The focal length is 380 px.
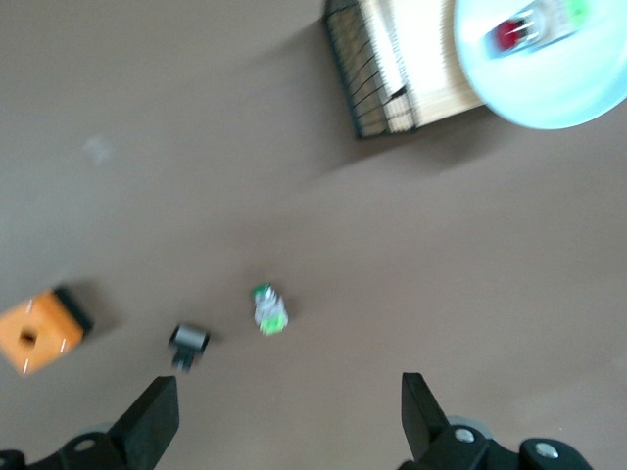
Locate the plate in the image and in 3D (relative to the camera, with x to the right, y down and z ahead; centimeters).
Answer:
[554,98], at (22.1, -13.1, 35.0)

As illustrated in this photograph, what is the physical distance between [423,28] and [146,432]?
35.7 centimetres

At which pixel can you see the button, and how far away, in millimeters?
(514, 33), 320 millimeters

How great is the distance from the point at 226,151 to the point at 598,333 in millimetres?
632

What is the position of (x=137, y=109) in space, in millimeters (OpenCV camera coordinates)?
(-229, -167, 483)

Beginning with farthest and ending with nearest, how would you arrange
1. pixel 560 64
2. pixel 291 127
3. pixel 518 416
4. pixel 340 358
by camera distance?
pixel 518 416 > pixel 340 358 > pixel 291 127 > pixel 560 64

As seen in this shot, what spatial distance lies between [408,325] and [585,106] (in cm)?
35.9

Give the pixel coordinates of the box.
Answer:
[34,334]

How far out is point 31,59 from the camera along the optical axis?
463 mm

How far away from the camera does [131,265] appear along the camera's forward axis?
531 millimetres

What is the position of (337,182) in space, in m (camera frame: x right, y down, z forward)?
(0.029, -0.077, 0.519)

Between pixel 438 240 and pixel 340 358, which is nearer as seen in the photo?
pixel 438 240

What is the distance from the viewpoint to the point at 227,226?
20.67 inches

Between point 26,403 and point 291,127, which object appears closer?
point 291,127

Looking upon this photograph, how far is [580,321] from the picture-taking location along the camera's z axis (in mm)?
590

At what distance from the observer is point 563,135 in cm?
52.1

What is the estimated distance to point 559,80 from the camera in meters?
0.347

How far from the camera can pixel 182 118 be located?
1.605 ft

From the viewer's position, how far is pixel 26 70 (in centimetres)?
46.6

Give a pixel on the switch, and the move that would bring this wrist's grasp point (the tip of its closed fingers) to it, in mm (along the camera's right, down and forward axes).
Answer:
(269, 308), offset (-55, 35, 366)

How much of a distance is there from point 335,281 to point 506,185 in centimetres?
27.7
